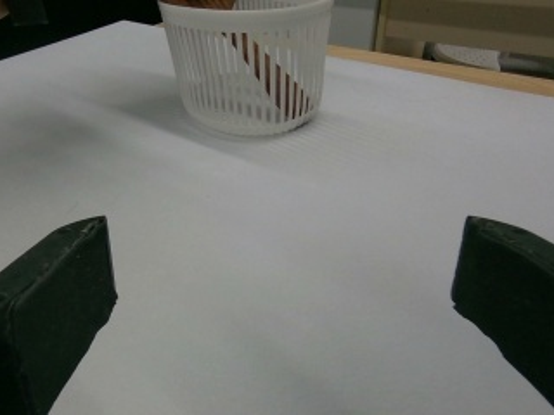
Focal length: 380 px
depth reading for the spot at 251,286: 0.19 m
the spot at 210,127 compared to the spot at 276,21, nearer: The spot at 276,21
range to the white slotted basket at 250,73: 0.27 m
